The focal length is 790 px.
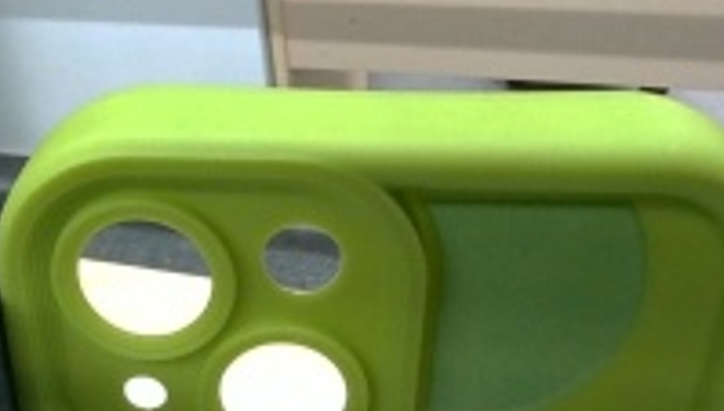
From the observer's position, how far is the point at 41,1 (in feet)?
5.127

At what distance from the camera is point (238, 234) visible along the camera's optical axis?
74mm

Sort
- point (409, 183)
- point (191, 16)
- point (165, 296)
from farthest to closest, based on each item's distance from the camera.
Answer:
1. point (191, 16)
2. point (165, 296)
3. point (409, 183)

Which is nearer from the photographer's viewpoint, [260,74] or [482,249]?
[482,249]

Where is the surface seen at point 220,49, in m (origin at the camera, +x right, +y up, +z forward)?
(-0.279, 0.305, 1.523)

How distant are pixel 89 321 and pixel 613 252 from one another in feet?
0.170

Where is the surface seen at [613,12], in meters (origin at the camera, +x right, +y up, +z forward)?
(0.406, 0.315, 1.326)

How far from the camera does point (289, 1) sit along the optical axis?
1.464m

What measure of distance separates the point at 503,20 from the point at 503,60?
76 mm

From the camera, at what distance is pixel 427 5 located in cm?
140.0

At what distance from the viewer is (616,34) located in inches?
52.86

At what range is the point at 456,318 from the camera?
0.257 feet

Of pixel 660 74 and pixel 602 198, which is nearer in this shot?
pixel 602 198

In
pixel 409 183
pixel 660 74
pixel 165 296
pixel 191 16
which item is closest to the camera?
pixel 409 183

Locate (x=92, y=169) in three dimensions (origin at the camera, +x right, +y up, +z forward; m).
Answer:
(-0.025, 0.003, 0.070)

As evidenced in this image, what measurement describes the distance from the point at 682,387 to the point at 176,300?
18.13 inches

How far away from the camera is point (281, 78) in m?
1.537

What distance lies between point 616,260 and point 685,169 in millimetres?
10

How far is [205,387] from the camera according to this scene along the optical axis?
3.10 inches

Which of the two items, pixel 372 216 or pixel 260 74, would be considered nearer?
pixel 372 216

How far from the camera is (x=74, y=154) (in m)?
0.070

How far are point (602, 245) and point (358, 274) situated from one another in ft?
0.075
